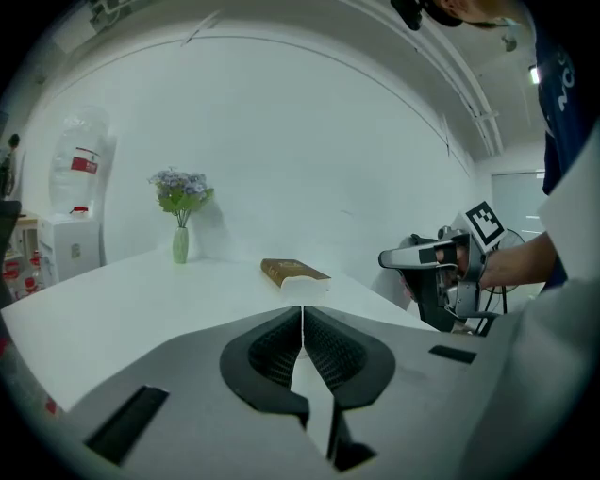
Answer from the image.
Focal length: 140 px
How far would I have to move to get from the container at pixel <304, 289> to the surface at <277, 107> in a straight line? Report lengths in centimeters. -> 81.5 centimeters
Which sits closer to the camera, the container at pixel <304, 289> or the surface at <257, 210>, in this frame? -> the container at pixel <304, 289>
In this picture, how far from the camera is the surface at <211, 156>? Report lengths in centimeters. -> 50.3 centimeters
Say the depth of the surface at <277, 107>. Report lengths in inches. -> 21.2 inches
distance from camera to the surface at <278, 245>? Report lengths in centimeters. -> 63.1 centimeters
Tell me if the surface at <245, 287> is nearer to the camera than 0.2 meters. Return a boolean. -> false
